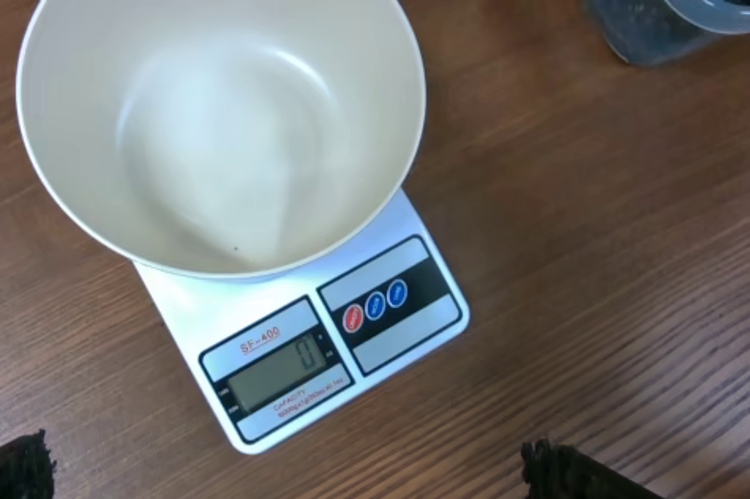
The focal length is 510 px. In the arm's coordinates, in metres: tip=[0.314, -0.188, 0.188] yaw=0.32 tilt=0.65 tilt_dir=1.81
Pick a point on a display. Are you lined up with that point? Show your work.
Display: at (294, 362)
Going straight down, the gripper lands at: (278, 412)
Gap right in the picture ≈ 0.008 m
Gap up in the picture ≈ 0.026 m
Picture right, in the arm's axes = (cos(yaw), sin(yaw)) = (cos(0.32), sin(0.32)) = (0.949, 0.315)
Picture up, in the arm's axes = (-sin(yaw), cos(yaw)) = (-0.315, 0.949)
Move = gap right × picture right + gap up × picture up = 0.008 × (0.949, 0.315) + 0.026 × (-0.315, 0.949) = (-0.001, 0.027) m
Goal = tip + move = (0.314, -0.188) + (-0.001, 0.027) = (0.313, -0.161) m
Length of the move = √((-0.001)² + 0.027²) = 0.027 m
Lined up (within 0.02 m)? 0.027 ≥ 0.02, so no
